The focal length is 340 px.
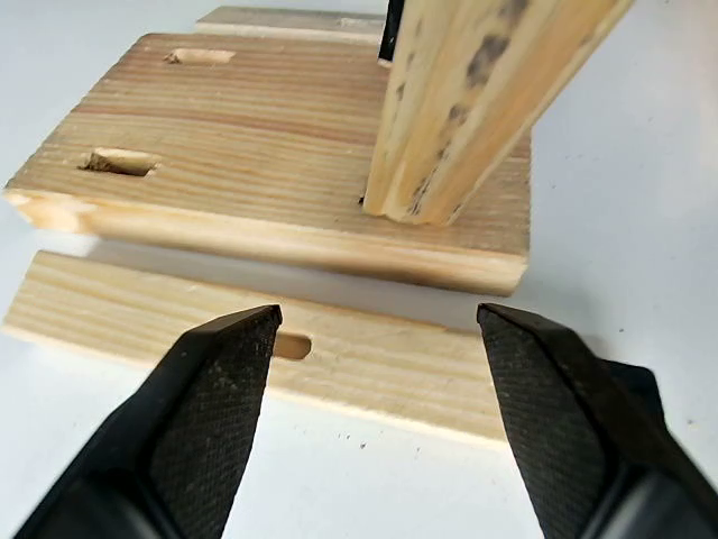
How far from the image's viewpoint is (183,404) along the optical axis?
5.6cm

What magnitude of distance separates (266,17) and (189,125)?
123 mm

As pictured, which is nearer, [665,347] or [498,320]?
[498,320]

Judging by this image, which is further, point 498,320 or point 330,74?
point 330,74

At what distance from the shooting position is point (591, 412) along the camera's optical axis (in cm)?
5.4

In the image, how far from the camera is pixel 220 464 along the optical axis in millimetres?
66

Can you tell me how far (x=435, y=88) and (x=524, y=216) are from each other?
0.073 meters

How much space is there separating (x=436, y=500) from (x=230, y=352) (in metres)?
0.088

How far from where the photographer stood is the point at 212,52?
201 millimetres

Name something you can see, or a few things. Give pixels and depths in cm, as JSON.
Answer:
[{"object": "flat leg", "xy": [370, 366], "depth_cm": 12.5}]

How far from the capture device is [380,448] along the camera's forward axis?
4.77 inches

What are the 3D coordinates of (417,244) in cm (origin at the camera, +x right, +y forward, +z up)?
(1.9, 13.3, 1.8)

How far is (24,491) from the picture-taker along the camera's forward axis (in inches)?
4.80

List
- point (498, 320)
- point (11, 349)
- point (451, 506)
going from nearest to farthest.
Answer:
point (498, 320) < point (451, 506) < point (11, 349)

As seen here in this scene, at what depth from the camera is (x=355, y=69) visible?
189mm

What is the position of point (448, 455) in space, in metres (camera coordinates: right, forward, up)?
(0.028, 0.120, -0.058)

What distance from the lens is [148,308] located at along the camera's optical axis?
14.0 cm

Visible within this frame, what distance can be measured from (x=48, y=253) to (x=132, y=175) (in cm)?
5.3
